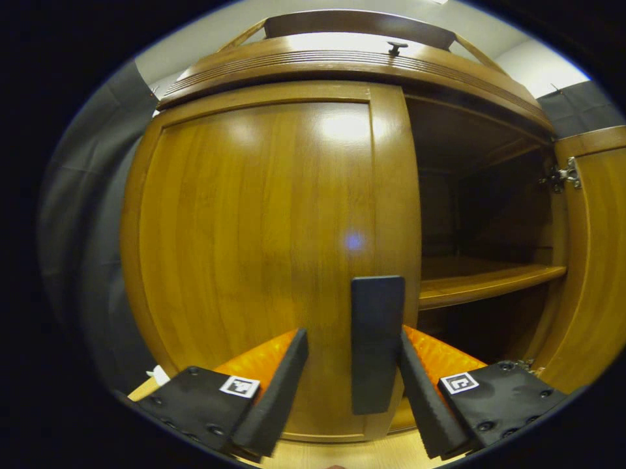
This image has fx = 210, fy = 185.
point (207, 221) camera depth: 15 centimetres
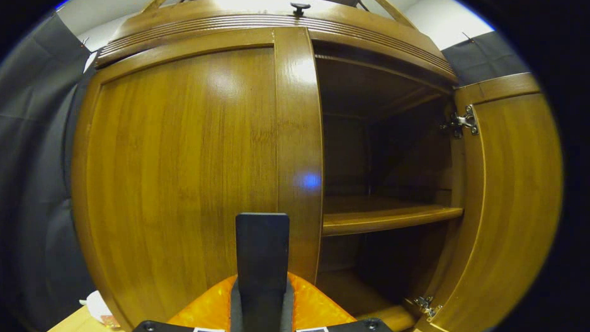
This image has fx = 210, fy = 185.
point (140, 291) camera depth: 14 centimetres
